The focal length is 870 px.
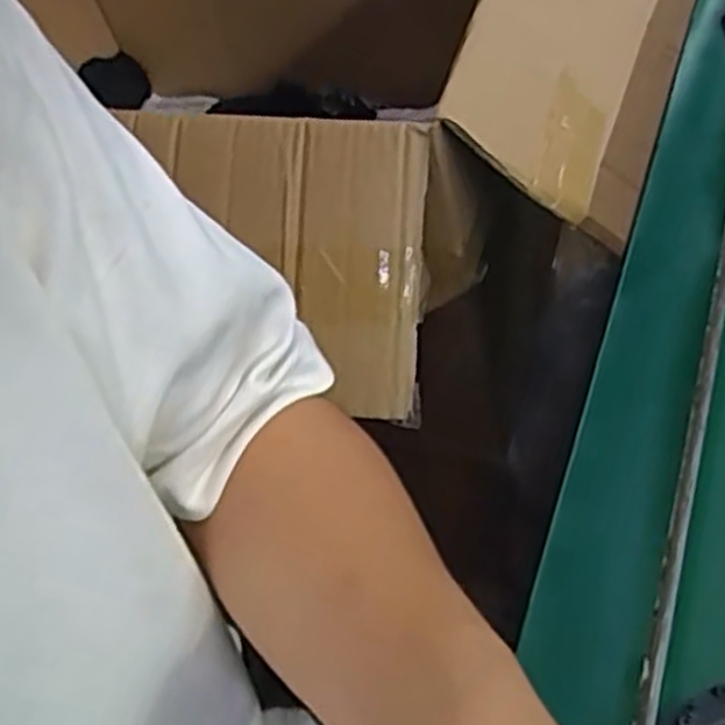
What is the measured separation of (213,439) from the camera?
340mm

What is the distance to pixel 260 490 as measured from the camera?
335 mm

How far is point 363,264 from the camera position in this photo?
1.690 feet

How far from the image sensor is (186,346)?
29.8 centimetres

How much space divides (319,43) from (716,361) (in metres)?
0.663

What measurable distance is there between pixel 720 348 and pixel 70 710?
1.072 ft

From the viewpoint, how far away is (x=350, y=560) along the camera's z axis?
288 millimetres

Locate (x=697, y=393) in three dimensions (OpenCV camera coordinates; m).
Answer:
(0.168, 0.016, 0.416)

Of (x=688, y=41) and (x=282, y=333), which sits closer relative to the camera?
(x=282, y=333)

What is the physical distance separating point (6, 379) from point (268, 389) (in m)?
0.114

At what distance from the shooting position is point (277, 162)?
1.709 ft

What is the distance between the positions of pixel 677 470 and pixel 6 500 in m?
0.279

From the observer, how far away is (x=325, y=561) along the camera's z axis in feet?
0.978

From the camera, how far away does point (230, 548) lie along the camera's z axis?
34.0cm

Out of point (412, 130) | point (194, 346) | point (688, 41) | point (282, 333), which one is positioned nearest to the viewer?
point (194, 346)

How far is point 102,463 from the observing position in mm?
282

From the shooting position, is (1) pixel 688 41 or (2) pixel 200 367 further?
(1) pixel 688 41

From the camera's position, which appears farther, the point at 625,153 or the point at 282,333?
the point at 625,153

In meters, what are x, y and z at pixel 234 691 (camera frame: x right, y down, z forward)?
(-0.048, 0.130, 0.371)

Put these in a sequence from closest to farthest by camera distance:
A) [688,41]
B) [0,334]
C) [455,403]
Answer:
1. [0,334]
2. [688,41]
3. [455,403]

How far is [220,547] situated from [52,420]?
0.104 m

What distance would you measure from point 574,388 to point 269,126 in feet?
1.893

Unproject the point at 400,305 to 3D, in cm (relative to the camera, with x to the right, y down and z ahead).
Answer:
(2.4, -3.5, 51.7)
